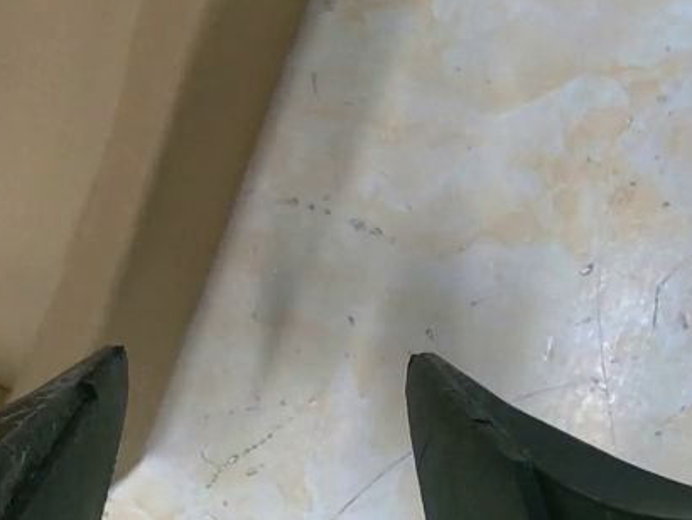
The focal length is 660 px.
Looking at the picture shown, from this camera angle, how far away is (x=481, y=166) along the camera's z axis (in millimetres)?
206

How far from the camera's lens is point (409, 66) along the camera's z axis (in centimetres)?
20.7

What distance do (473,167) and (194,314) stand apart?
0.336 feet

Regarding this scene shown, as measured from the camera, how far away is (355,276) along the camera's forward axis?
214 mm

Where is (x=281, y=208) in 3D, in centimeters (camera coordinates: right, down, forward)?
(-2.1, -1.7, 21.6)

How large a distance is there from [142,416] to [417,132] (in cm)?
12.9

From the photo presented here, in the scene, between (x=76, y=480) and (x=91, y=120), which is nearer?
(x=76, y=480)

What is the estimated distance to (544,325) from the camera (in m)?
0.21

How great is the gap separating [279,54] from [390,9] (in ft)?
0.12

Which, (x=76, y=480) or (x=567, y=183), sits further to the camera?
(x=567, y=183)

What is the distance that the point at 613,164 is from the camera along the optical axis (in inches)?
7.93

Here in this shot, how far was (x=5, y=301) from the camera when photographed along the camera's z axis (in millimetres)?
232

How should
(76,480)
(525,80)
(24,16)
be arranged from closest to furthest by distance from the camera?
(76,480) < (525,80) < (24,16)

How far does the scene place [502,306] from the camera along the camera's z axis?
0.21 meters

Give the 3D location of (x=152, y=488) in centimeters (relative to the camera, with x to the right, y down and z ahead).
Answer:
(-7.0, 8.2, 22.9)

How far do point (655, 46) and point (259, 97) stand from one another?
4.49 inches

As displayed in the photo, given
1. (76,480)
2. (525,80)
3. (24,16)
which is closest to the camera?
(76,480)

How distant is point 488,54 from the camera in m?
0.20

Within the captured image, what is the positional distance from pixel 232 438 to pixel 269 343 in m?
0.04

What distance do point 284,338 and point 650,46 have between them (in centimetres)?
13.8

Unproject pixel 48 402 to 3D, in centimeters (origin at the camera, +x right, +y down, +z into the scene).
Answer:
(-4.9, 2.3, 10.3)

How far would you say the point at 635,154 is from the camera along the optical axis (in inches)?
7.89
